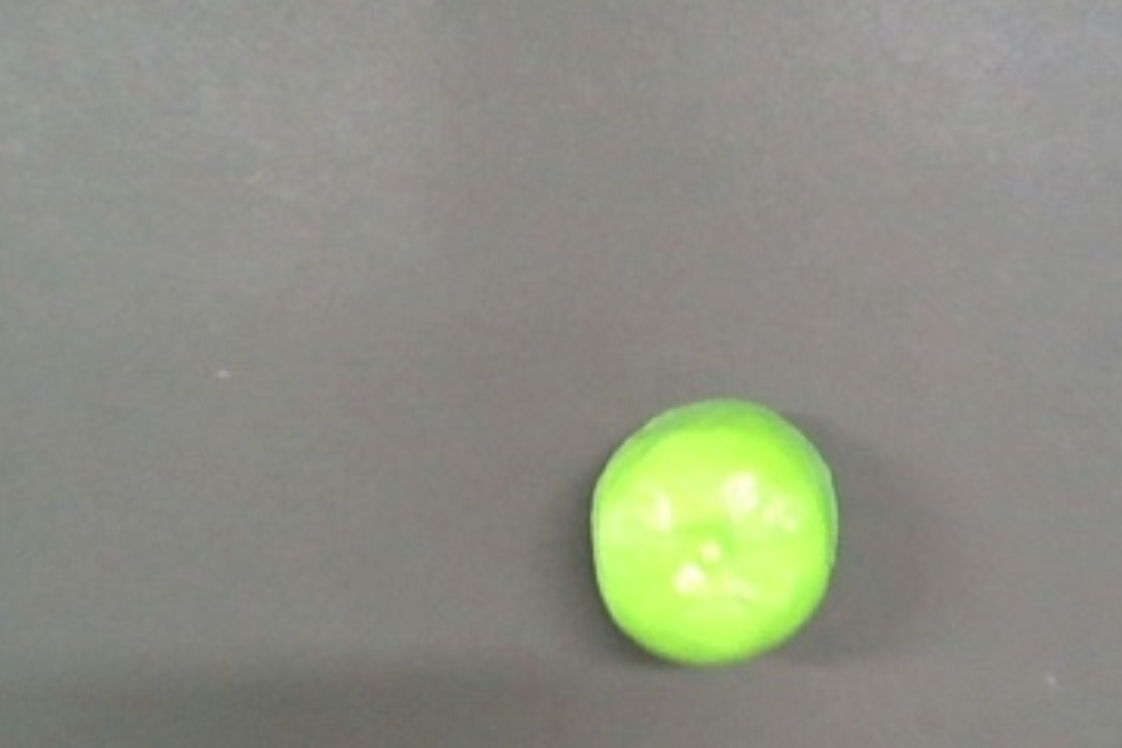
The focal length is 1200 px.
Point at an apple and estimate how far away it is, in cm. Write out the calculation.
Location: (715, 533)
Opposite edges: (714, 403), (714, 666)
Size in pixels = 666 - 403 = 263 px
Real size ≈ 7.6 cm
Distance from the camera = focal length * real size / size in pixels = 1200 * 7.6 / 263 = 34.7 cm
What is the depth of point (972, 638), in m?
0.39
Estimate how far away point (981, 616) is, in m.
0.39
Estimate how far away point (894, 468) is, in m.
0.39
